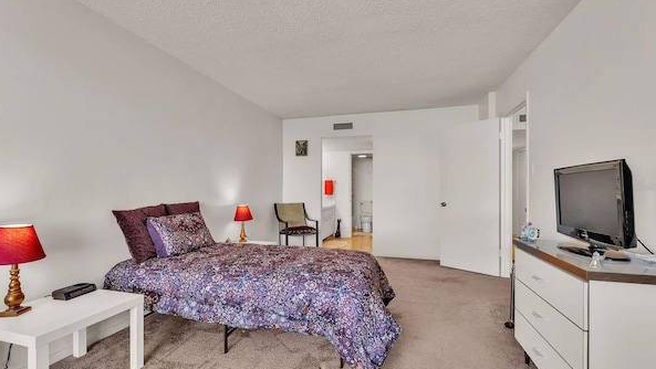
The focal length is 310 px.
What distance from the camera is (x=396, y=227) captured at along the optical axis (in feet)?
17.7

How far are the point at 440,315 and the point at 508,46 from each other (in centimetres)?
264

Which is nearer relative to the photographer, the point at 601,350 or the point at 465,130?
the point at 601,350

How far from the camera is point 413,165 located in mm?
5308

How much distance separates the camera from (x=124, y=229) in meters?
2.45

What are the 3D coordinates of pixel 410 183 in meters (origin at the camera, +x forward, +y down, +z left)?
(5.32, -0.01, -1.41)

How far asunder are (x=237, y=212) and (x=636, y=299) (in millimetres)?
3755

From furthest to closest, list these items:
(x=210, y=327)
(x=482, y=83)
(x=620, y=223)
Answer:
(x=482, y=83) → (x=210, y=327) → (x=620, y=223)

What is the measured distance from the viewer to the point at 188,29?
104 inches

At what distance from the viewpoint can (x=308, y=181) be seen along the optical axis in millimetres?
5841

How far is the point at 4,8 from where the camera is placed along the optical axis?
6.13 ft

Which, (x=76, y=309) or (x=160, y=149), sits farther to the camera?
(x=160, y=149)

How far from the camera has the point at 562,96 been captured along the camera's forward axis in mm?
2531

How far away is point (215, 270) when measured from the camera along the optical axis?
7.48 feet

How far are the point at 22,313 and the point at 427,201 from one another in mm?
4916

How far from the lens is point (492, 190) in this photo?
415 cm

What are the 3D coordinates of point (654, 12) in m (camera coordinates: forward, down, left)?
(1.62, -0.87, -1.66)

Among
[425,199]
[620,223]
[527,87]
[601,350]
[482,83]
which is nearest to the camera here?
[601,350]

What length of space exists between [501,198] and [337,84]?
8.53ft

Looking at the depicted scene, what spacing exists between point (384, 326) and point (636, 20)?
2255 millimetres

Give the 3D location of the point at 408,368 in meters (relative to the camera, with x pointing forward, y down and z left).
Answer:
(2.04, 1.21, -0.53)

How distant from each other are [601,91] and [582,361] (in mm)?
1652

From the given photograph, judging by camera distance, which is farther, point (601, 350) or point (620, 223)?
point (620, 223)
